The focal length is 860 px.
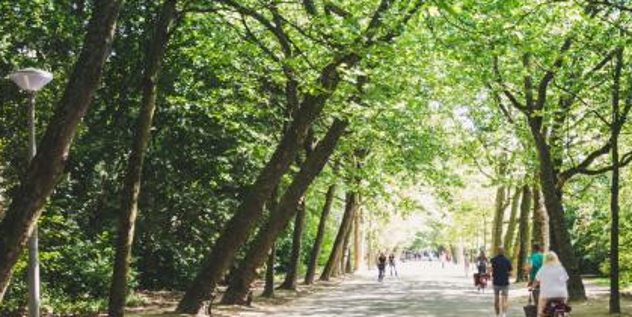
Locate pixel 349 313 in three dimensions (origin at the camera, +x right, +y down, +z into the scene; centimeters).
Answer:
(100, 435, 2475)

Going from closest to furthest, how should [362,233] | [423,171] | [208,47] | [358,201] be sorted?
[208,47], [423,171], [358,201], [362,233]

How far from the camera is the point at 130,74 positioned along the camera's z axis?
2361 centimetres

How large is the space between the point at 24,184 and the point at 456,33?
48.7 feet

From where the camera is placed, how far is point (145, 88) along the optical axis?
16646 millimetres

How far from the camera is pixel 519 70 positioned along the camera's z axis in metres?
25.9

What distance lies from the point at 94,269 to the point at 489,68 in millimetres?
12458

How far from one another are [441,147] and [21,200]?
26223mm

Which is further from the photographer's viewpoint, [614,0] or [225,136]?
[225,136]

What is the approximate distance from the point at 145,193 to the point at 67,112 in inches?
612

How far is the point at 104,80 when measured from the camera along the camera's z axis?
76.4 feet

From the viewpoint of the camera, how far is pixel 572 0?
17745mm

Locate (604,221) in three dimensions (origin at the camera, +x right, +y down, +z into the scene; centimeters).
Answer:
(1232, 268, 3580)

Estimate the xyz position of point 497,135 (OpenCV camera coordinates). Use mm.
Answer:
(7798, -1009, 36264)

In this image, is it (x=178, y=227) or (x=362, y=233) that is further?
(x=362, y=233)

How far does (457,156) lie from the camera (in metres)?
39.2

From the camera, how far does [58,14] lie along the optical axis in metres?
18.6

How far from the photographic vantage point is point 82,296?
22.6 meters

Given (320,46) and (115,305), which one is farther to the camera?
(320,46)

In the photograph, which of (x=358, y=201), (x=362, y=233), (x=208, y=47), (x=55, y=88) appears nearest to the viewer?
(x=55, y=88)

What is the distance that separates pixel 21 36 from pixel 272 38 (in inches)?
404

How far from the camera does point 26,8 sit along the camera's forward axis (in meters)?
17.7

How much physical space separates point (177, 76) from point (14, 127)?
6870 millimetres
